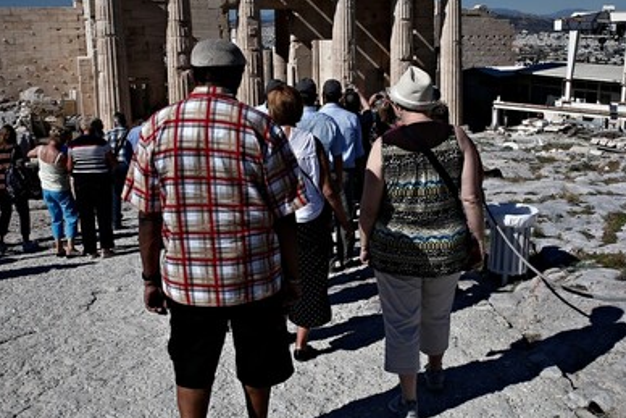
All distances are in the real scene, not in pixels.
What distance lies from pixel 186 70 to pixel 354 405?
663 inches

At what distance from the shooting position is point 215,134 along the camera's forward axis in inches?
129

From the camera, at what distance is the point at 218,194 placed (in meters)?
3.31

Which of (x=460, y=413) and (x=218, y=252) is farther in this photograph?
(x=460, y=413)

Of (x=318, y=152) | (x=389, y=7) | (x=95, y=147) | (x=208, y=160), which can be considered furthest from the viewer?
(x=389, y=7)

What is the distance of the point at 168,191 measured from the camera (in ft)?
11.0

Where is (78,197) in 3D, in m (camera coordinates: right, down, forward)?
(-2.68, -0.13, 8.24)

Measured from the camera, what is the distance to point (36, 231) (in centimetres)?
1012

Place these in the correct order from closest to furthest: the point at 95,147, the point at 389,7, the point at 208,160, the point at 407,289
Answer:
1. the point at 208,160
2. the point at 407,289
3. the point at 95,147
4. the point at 389,7

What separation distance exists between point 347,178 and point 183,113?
4.03 meters

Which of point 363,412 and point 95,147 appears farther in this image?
point 95,147

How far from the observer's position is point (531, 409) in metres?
4.43

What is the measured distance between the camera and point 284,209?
11.2 feet

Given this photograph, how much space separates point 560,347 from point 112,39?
663 inches

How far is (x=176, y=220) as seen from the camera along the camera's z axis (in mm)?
3362

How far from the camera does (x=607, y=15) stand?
3424cm

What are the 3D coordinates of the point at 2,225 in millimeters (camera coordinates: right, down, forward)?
(-3718, 189, 8729)

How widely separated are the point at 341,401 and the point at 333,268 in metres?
2.84

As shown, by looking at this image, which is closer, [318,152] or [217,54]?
[217,54]

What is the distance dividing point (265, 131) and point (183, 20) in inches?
699

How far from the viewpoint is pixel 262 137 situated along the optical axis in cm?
332

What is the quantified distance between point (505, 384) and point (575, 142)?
57.6 feet

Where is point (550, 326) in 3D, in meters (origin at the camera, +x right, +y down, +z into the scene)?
(1.99, 0.98, 5.75)
